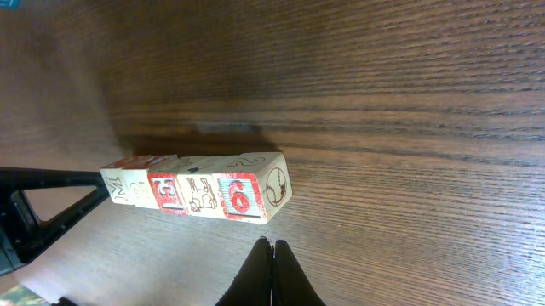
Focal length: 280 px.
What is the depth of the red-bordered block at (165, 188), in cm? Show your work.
True size ≈ 2.9 cm
Edges: (160, 173), (174, 214)
Size in the image = sqrt((174 - 160)^2 + (214 - 173)^2) = 43 px
Distance from the camera = focal length * true size / size in the image = 280 * 2.9 / 43 = 18.9 cm
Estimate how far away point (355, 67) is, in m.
0.12
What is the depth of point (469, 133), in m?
0.11
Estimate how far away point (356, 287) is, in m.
0.17
